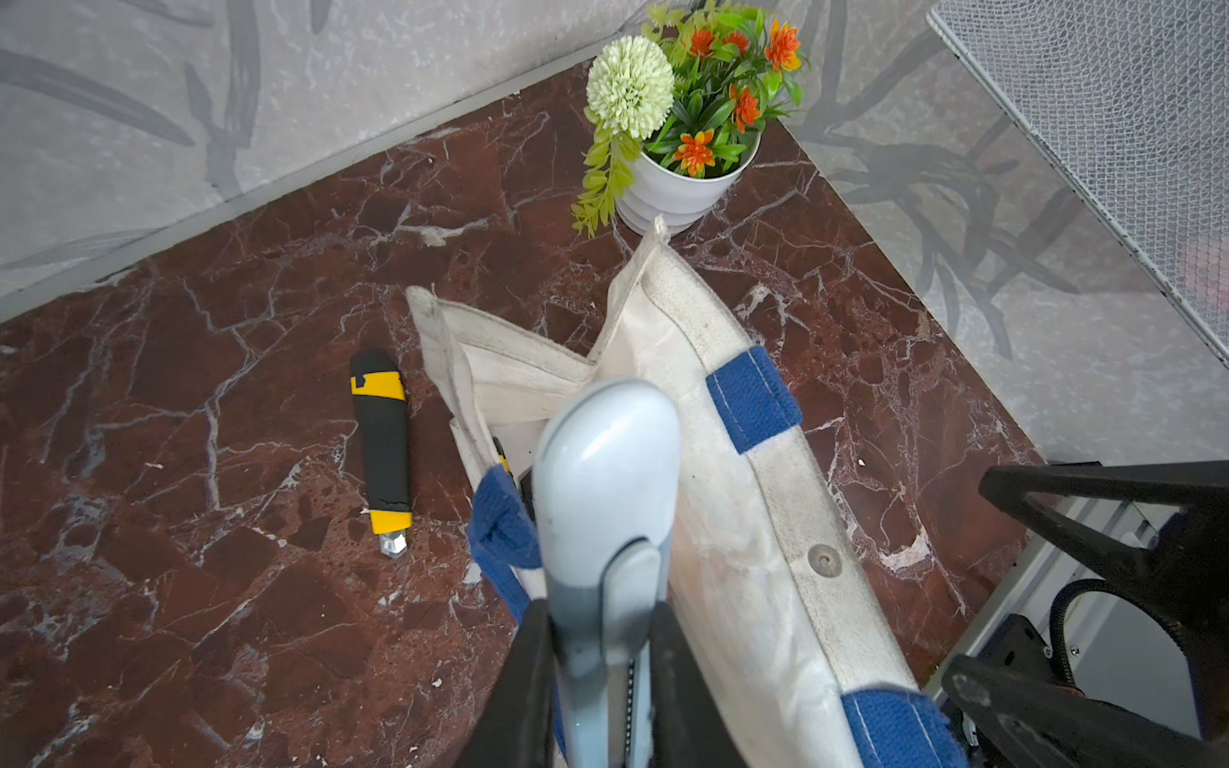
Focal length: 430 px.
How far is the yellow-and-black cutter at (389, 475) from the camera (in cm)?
33.6
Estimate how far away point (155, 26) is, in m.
0.292
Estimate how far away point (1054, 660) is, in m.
0.425
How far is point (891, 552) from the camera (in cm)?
43.3
